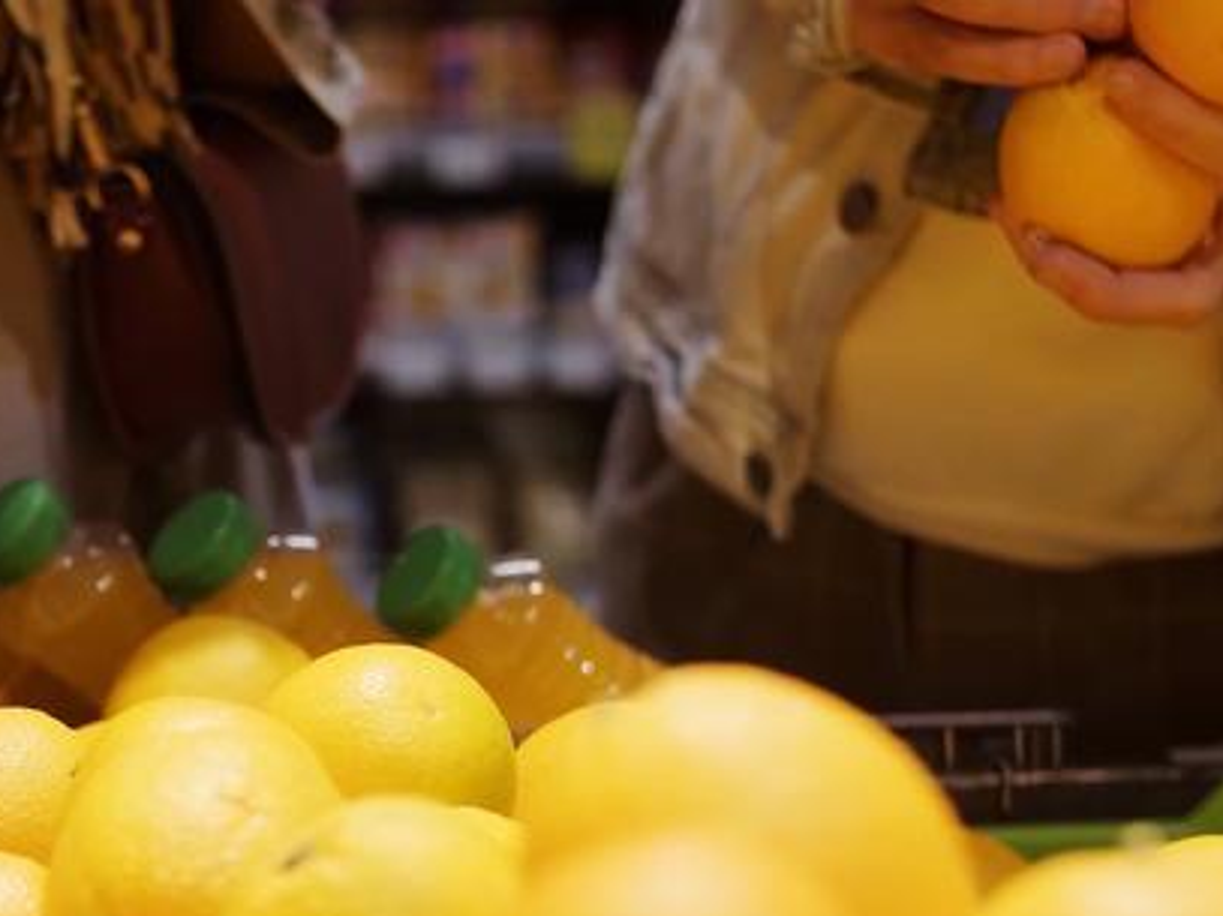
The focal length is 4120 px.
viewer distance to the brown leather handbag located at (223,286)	1.40 meters
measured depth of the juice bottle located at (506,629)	1.28 meters
